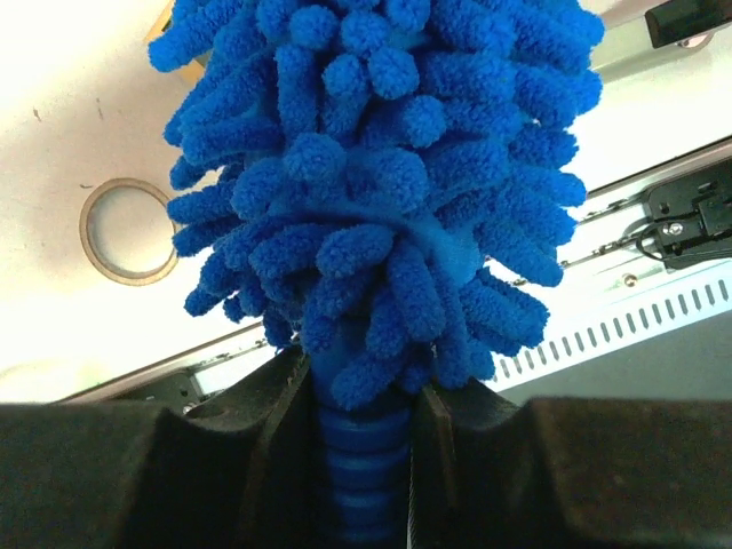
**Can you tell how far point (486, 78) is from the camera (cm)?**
8.5

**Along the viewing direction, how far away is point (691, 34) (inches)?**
11.5

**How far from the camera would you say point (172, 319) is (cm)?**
40.0

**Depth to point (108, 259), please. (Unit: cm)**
39.4

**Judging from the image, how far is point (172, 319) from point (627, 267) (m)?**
0.393

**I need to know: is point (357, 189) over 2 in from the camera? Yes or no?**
Yes.

